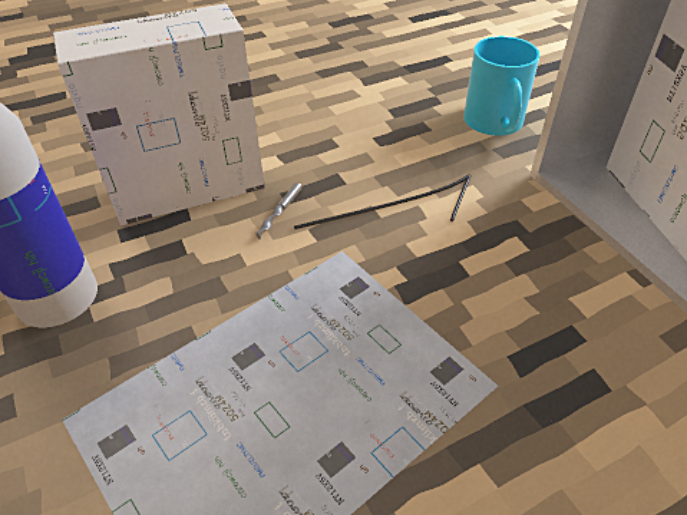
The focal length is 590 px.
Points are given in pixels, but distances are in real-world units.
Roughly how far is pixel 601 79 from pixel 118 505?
1.989 feet

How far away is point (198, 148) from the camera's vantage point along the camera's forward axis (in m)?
0.61

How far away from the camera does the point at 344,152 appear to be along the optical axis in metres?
0.73

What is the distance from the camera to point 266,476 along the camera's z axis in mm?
450

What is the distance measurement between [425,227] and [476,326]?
5.44 inches

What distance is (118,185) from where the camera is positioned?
60.8cm

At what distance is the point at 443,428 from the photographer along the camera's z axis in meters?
0.47

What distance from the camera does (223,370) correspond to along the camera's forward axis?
51.5 centimetres

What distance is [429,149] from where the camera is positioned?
734 mm

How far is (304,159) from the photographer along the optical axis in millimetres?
722

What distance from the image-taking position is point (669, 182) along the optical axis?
58.8cm

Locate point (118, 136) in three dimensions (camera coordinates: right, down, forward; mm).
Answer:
(-218, -117, 571)

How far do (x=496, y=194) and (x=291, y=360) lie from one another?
0.32 meters

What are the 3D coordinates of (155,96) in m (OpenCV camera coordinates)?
(-0.178, -0.152, 0.558)

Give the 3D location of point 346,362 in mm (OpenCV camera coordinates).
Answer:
(3, 92, 520)
